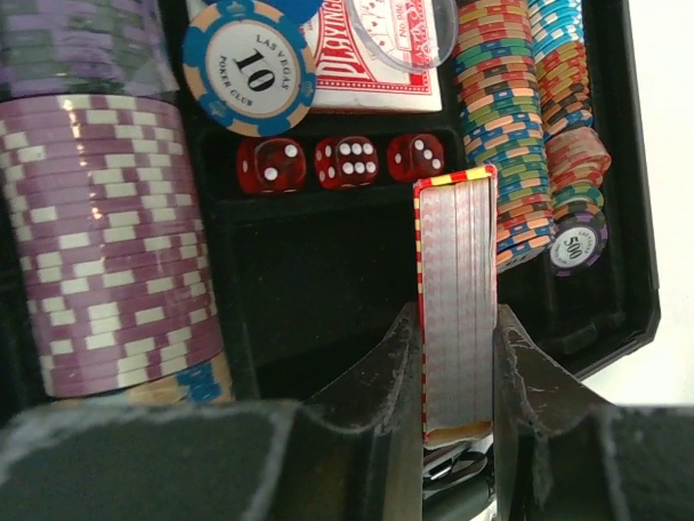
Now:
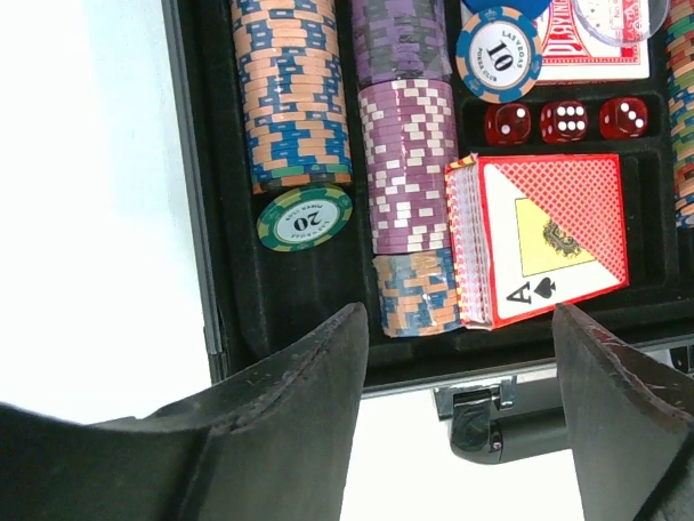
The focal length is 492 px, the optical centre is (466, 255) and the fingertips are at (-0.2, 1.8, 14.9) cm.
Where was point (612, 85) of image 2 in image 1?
[401, 117]
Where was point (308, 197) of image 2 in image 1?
out of view
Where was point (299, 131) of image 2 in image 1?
out of view
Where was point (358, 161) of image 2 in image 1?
out of view
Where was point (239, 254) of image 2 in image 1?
out of view
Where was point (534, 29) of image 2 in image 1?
[302, 38]
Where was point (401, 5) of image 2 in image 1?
out of view
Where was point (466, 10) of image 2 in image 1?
out of view
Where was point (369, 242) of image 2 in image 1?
[34, 377]
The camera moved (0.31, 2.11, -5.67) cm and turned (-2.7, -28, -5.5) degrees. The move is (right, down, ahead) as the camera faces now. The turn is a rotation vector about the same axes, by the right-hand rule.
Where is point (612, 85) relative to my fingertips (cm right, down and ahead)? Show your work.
Match in image 1: (401, 117)
Lens distortion: small
Corrected for the turn = (401, 117) rotated by (2.7, 28, 5.5) degrees = (667, 87)
Parallax in x = 667 - 612 = 55 px
Pixels from centre = 667 - 466 = 201 px
Depth = (focal length × move right - pixels from centre × move ahead) / parallax = (492 × 0.31 - 201 × (-5.67)) / 55 = (152.52 - (-1139.67)) / 55 = 1292.19 / 55 = 23.5 cm
Right of the camera = (x - centre x) × depth / focal length = (612 - 466) × 23.5 / 492 = 7.0 cm
Down from the camera = (y - centre y) × depth / focal length = (85 - 255) × 23.5 / 492 = -8.1 cm
From the fingertips = (right, down, depth) - fingertips = (7.0, -8.1, 23.5) - (-0.2, 1.8, 14.9) = (7.2, -9.9, 8.6) cm
Between the fingers? no
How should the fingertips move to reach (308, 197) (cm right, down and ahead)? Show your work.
Match in image 1: out of view, so can't triangulate
Depth ≈ 19.1 cm
Right of the camera = (x - centre x) × depth / focal length = (308 - 466) × 19.1 / 492 = -6.1 cm
Down from the camera = (y - centre y) × depth / focal length = (197 - 255) × 19.1 / 492 = -2.3 cm
From the fingertips = (right, down, depth) - fingertips = (-6.1, -2.3, 19.1) - (-0.2, 1.8, 14.9) = (-5.9, -4.1, 4.2) cm
Between the fingers? no
